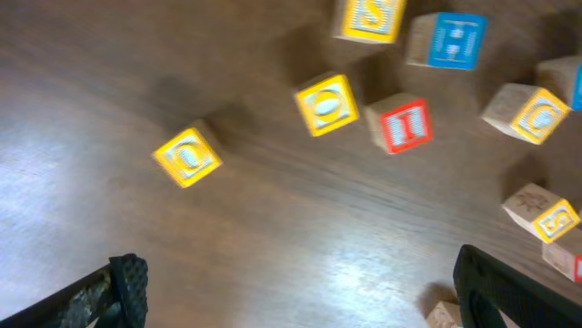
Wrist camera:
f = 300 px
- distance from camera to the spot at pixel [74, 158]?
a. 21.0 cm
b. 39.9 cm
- a. 21.0 cm
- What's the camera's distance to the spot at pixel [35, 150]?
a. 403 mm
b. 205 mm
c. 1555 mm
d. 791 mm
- b. 205 mm
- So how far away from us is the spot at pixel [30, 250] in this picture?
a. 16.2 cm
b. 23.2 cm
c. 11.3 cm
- b. 23.2 cm
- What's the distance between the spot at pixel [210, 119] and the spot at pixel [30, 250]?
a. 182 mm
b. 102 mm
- a. 182 mm
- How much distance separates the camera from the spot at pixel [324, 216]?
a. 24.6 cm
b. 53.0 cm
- a. 24.6 cm
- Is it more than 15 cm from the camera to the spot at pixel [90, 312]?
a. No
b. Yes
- a. No
